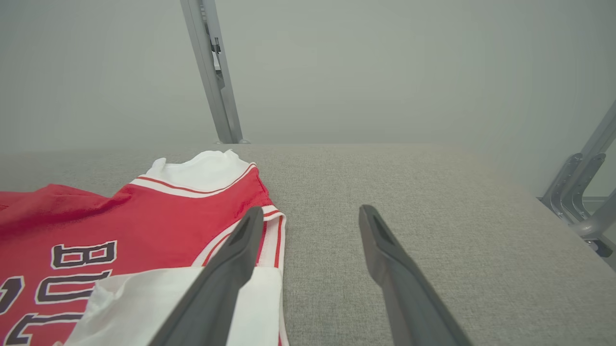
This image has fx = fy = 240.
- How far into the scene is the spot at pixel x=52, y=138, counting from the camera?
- About 0.740 m from the camera.
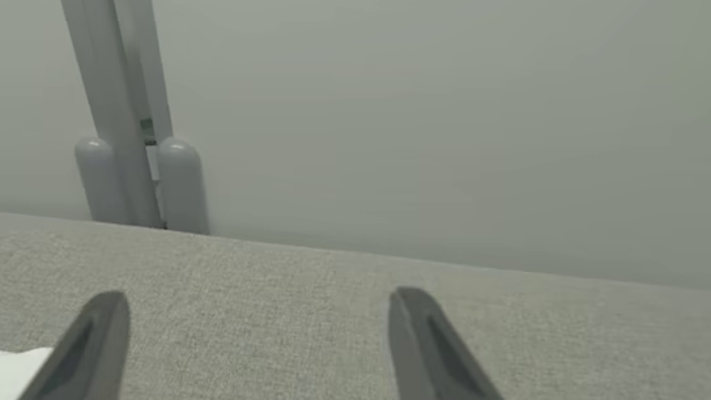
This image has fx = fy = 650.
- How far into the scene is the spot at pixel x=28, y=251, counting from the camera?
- About 0.269 m from the camera.
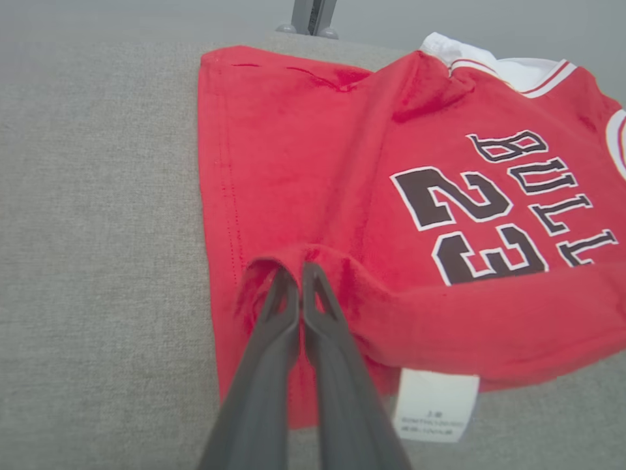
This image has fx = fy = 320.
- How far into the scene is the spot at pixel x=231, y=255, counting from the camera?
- About 0.157 m from the camera.
